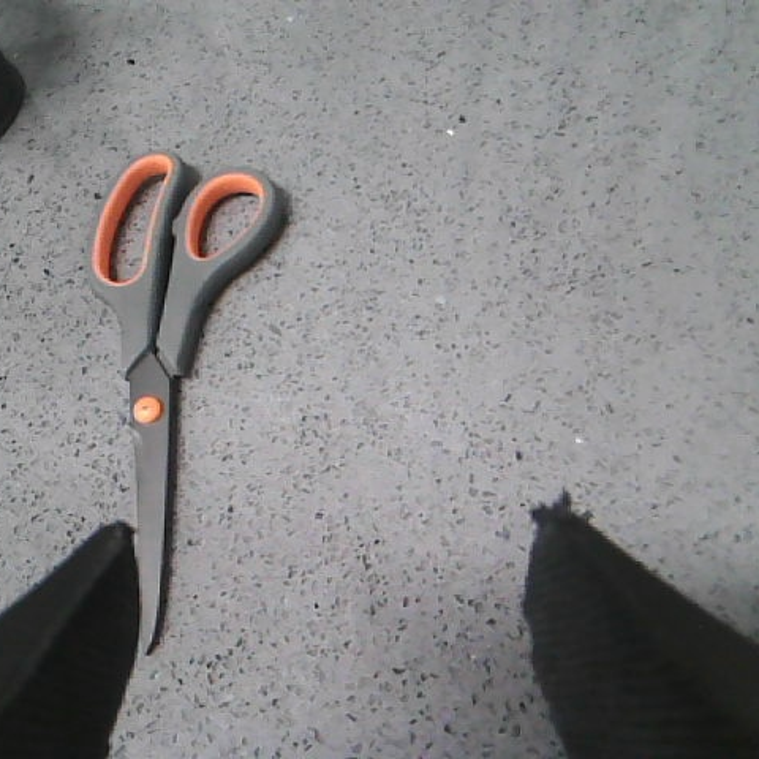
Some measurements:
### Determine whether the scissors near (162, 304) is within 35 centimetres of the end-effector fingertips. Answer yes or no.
yes

